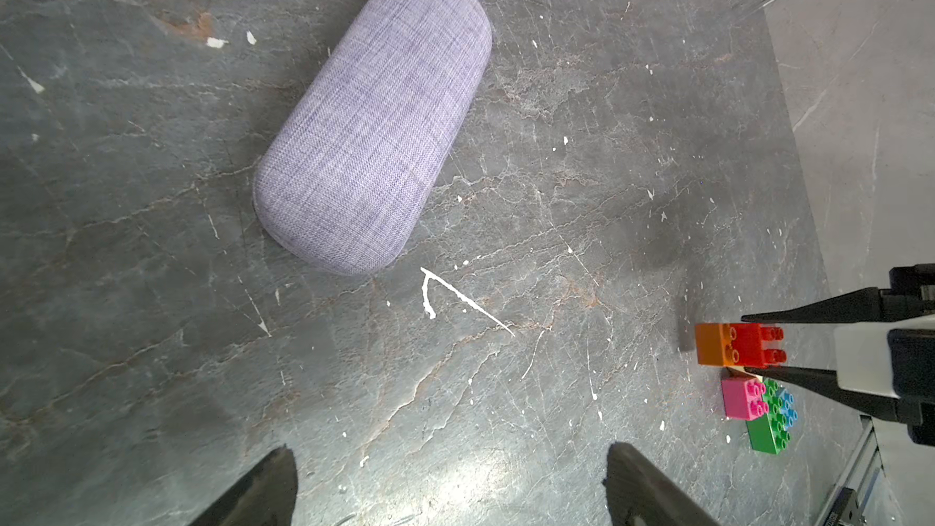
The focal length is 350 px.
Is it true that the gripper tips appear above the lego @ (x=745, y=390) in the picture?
no

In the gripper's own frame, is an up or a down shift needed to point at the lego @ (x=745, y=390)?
down

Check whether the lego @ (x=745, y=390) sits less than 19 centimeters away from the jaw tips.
no

